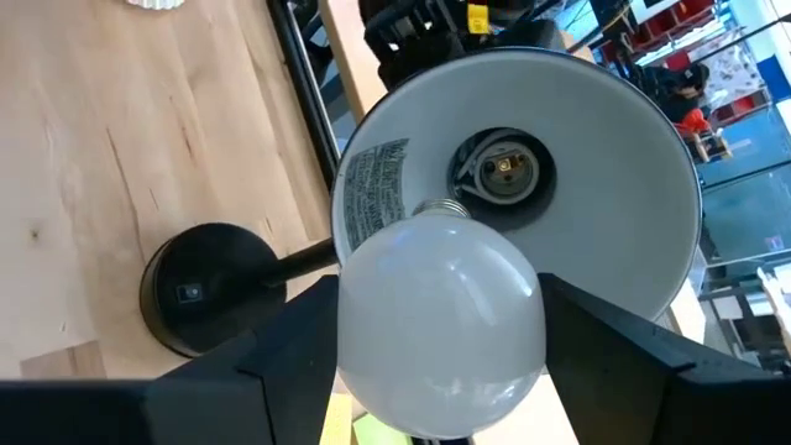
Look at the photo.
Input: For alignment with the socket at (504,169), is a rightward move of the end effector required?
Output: yes
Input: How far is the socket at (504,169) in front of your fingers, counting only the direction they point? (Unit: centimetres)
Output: Along the gripper's pointing direction, the socket at (504,169) lies ahead of the fingertips by 11.3 centimetres.
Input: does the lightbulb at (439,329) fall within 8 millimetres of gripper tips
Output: no
